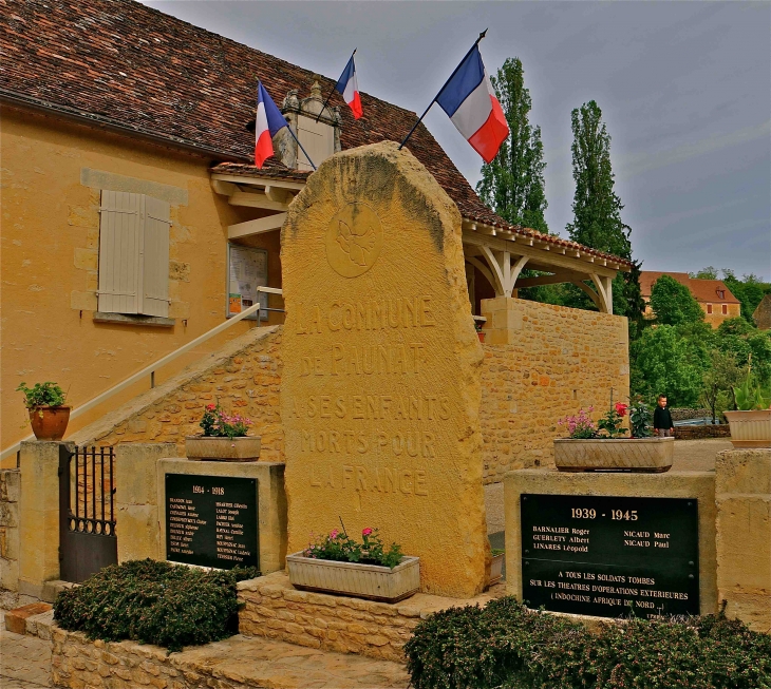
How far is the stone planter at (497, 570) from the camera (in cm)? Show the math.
Edges: (498, 553), (496, 583)
Physical span ≈ 20.6 cm
Apparent span = √((498 - 496)² + (583 - 553)²) = 30 px
Focal length ≈ 750 px
Depth = focal length · physical span / apparent span = 750 · 20.6 / 30 = 515.0 cm
